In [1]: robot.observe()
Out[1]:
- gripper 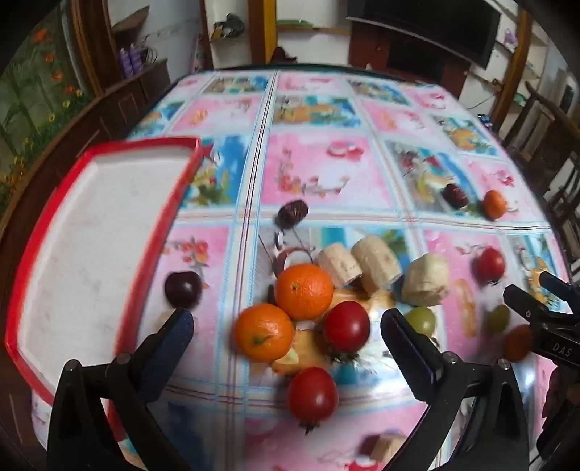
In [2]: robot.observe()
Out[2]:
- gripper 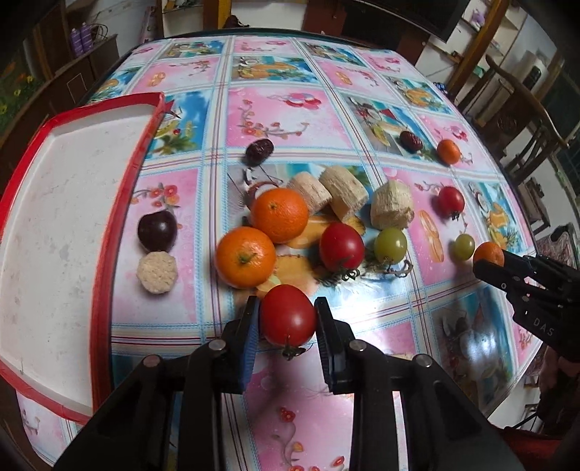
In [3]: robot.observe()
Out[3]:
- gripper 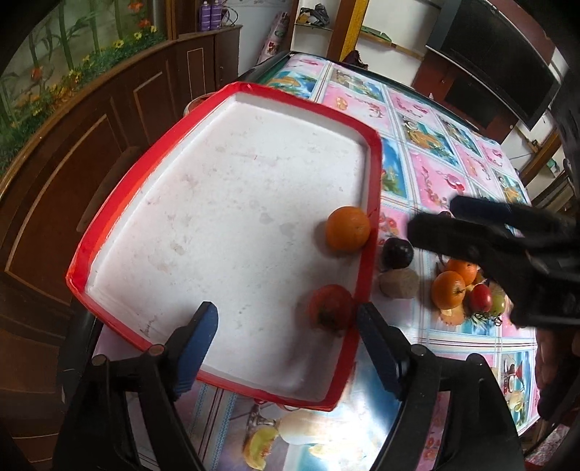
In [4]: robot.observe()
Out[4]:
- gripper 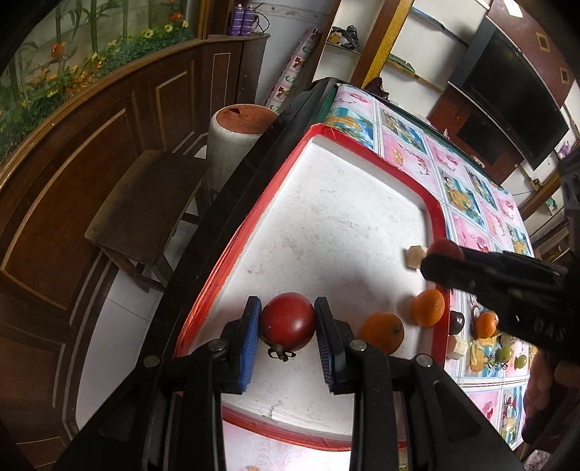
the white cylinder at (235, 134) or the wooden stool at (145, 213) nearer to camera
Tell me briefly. I'd say the wooden stool.
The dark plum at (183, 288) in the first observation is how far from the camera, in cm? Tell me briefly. Looks like 13.0 cm.
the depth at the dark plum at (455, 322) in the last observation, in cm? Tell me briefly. Maybe 17.4 cm.
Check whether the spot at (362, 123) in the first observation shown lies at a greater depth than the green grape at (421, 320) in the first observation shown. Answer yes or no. yes
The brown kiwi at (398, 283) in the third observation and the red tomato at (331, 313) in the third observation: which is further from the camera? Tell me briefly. The brown kiwi is the farther one.
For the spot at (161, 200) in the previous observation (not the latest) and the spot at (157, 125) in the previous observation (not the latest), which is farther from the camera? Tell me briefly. The spot at (157, 125) in the previous observation (not the latest) is further away.
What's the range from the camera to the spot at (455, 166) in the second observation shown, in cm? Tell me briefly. Close to 23.6 cm.
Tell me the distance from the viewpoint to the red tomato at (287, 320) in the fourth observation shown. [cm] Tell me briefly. Close to 10.0 cm.
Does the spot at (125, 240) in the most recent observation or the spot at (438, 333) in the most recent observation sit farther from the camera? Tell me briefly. The spot at (125, 240) in the most recent observation is the more distant one.
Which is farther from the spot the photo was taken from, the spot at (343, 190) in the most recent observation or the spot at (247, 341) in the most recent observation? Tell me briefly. The spot at (343, 190) in the most recent observation is further away.
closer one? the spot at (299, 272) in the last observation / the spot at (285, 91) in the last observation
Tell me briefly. Should be the spot at (299, 272) in the last observation.
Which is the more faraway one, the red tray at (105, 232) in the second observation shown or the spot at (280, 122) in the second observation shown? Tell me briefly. The spot at (280, 122) in the second observation shown is more distant.
